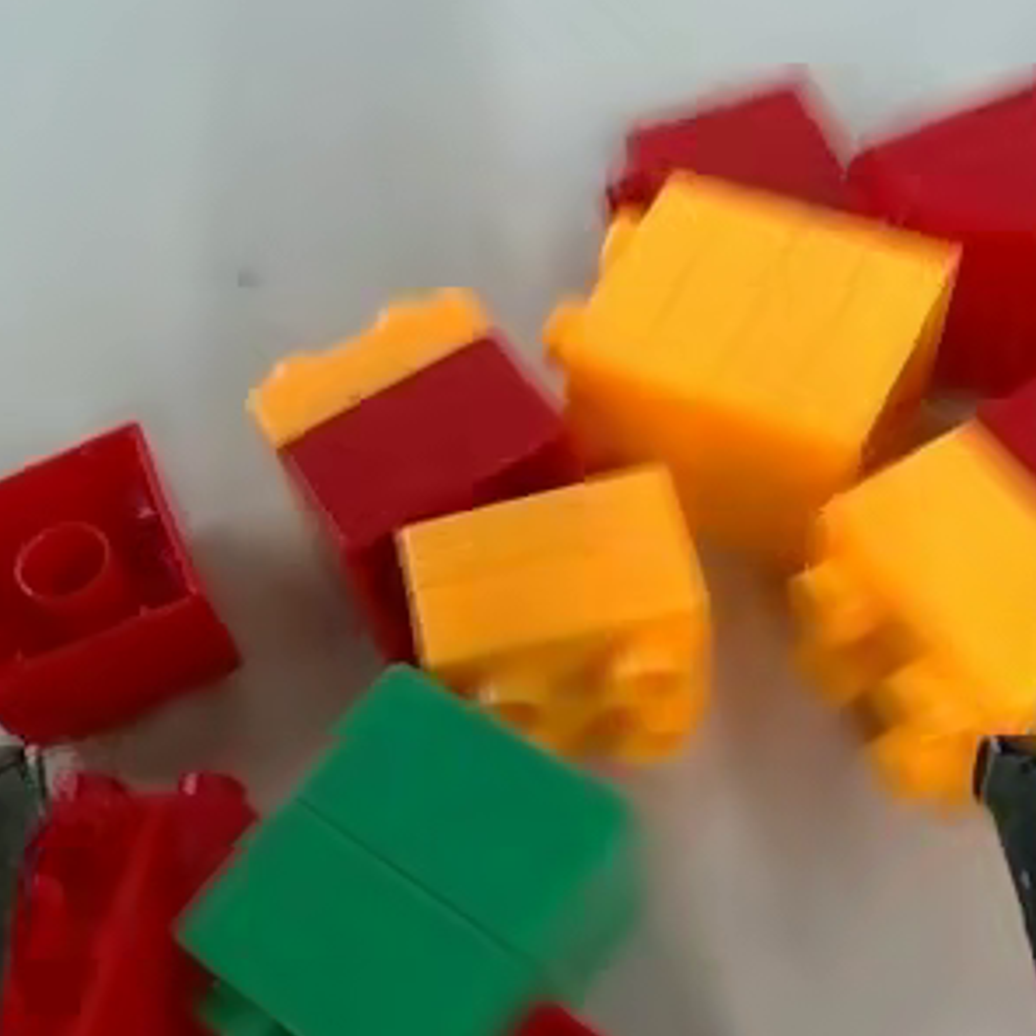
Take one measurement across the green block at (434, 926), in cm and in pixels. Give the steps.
True size ≈ 3.1 cm
Opposite edges: (281, 805), (530, 1003)
Apparent size = √((530 - 281)² + (1003 - 805)²) = 318 px
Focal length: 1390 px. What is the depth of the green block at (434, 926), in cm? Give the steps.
Distance from the camera = focal length × true size / apparent size = 1390 × 3.1 / 318 = 13.6 cm
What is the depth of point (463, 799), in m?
0.133
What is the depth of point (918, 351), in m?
0.155
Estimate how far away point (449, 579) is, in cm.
14.4
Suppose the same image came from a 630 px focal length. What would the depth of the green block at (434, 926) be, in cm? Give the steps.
Distance from the camera = focal length × true size / apparent size = 630 × 3.1 / 318 = 6.1 cm
